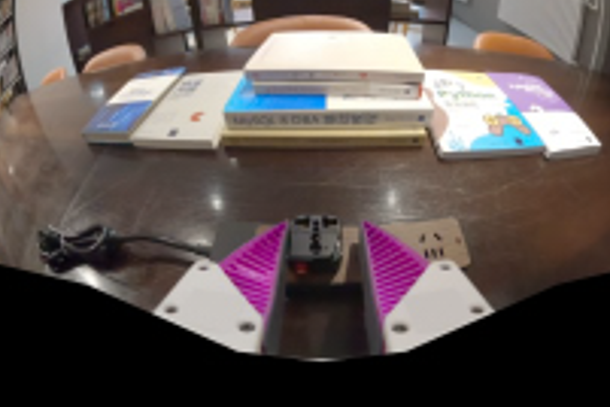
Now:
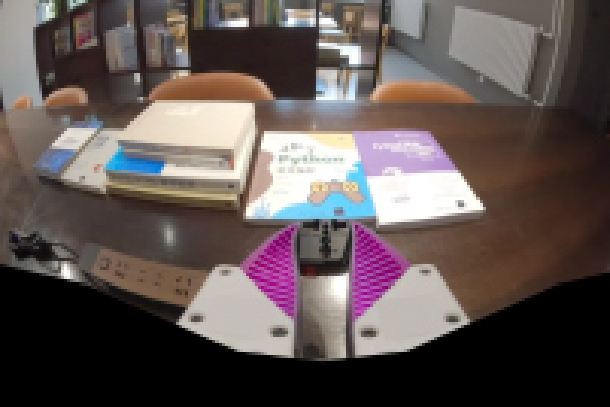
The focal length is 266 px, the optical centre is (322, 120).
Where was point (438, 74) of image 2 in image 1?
hidden
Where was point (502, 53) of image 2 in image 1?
[550, 19]
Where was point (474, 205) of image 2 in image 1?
[595, 141]
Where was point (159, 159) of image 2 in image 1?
[317, 91]
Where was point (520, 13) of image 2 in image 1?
out of view
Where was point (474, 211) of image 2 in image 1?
[597, 146]
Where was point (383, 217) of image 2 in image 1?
[550, 146]
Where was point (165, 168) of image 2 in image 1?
[328, 102]
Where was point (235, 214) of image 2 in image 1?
[422, 150]
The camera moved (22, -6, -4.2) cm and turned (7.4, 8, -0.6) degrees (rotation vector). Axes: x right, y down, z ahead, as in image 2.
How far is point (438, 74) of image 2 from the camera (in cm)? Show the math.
Match in image 1: hidden, so can't triangulate
Estimated depth ≈ 385.2 cm
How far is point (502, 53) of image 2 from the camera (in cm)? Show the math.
Match in image 1: (550, 19)
Lens distortion: too large to triangulate
Estimated depth ≈ 229.0 cm
